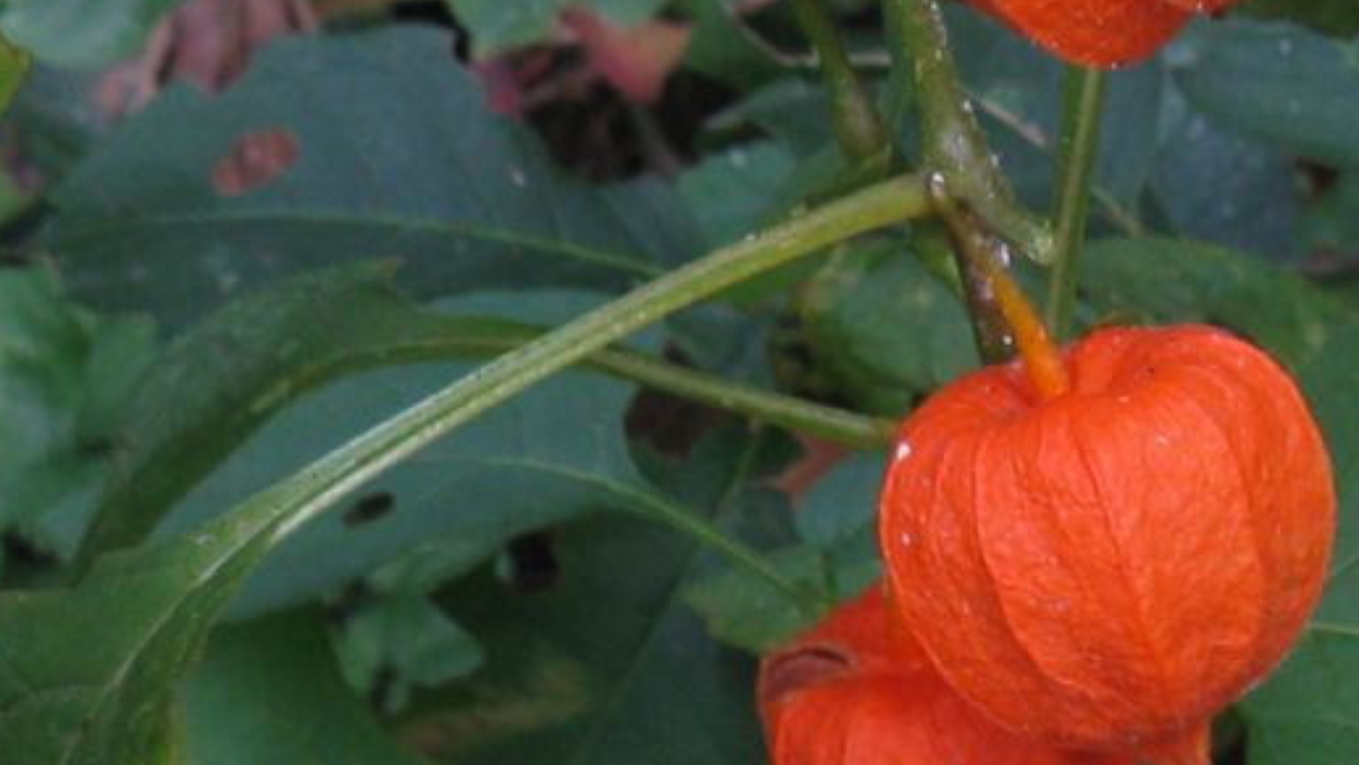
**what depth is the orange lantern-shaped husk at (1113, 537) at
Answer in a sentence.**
The orange lantern-shaped husk at (1113, 537) is at a depth of 382 mm.

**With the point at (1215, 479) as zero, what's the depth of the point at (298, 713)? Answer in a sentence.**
Along the optical axis, the point at (298, 713) lies beyond the point at (1215, 479) by 172 mm.

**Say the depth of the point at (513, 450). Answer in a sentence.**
The photo places the point at (513, 450) at a depth of 579 mm.

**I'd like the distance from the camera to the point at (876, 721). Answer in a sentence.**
The point at (876, 721) appears at a camera distance of 428 mm.

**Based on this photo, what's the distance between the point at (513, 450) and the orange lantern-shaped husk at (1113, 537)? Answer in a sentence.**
distance from the point at (513, 450) to the orange lantern-shaped husk at (1113, 537) is roughly 212 mm

